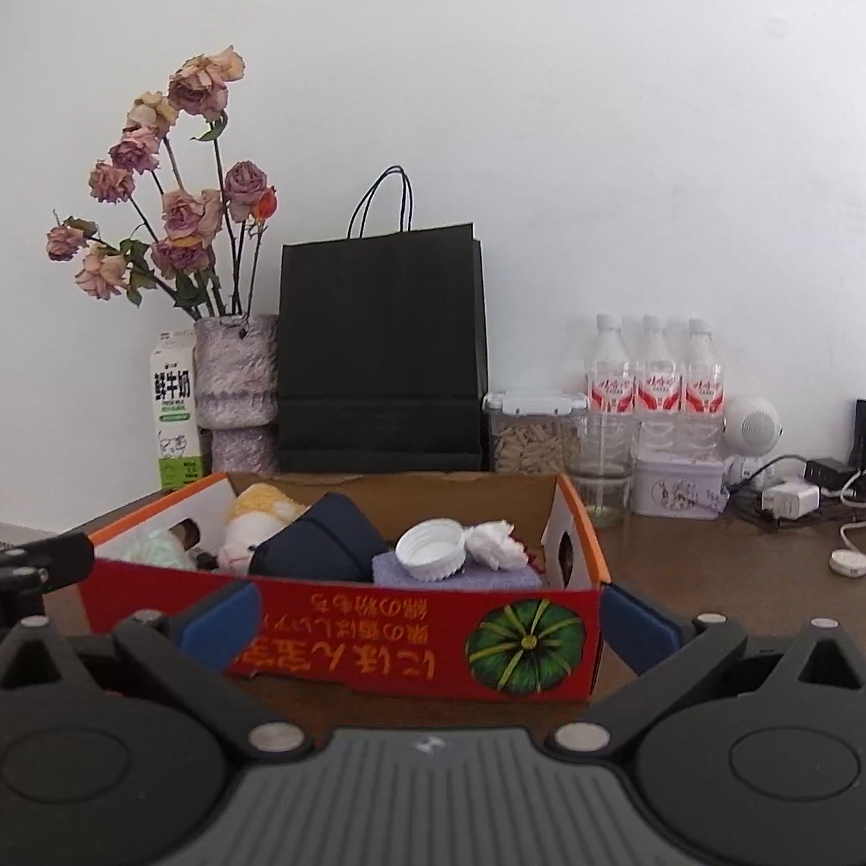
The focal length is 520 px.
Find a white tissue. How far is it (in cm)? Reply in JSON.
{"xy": [491, 542], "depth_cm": 30.1}
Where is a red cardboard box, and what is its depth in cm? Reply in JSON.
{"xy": [494, 646], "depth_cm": 24.6}
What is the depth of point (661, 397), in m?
0.598
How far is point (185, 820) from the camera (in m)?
0.038
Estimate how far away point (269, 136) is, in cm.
66.8
